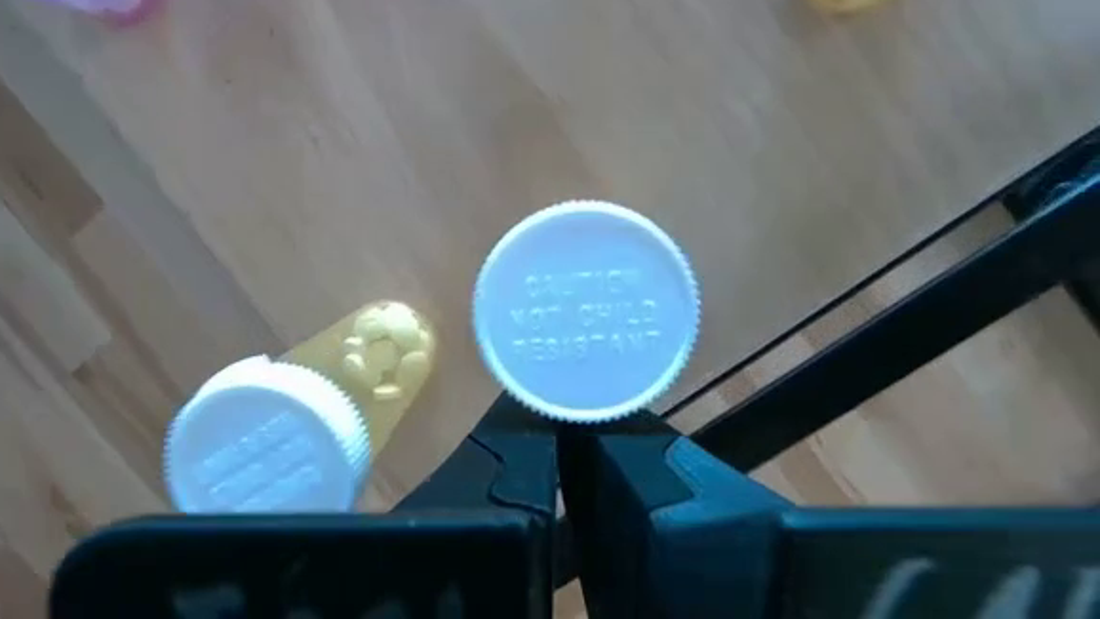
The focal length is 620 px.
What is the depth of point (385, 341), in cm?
13.6
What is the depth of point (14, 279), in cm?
31.2
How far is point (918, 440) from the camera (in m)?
0.28
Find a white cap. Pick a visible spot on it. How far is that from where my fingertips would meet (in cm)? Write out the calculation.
Where the fingertips would meet: at (563, 380), depth ≈ 10.9 cm
White cap: at (587, 292), depth ≈ 7.3 cm
Forward = object depth − fingertip depth = 7.3 − 10.9 = -3.6 cm
Right of the fingertips ≈ -0.1 cm
Down from the fingertips ≈ -1.7 cm
Straight-line distance = √(forward² + right² + down²) = √((-3.6)² + (-0.1)² + (-1.7)²) = 4.0 cm
